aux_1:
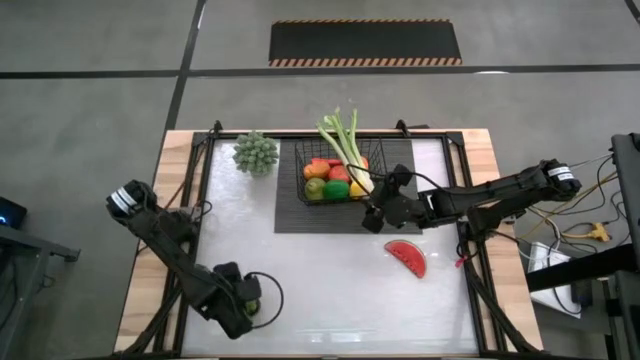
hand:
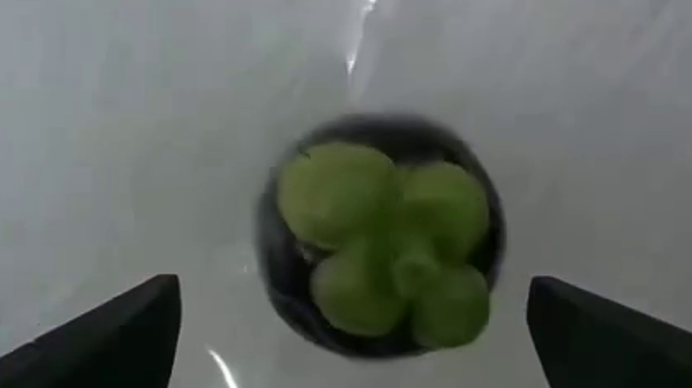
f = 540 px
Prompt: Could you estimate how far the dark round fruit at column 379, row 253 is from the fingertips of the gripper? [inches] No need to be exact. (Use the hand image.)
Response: 1

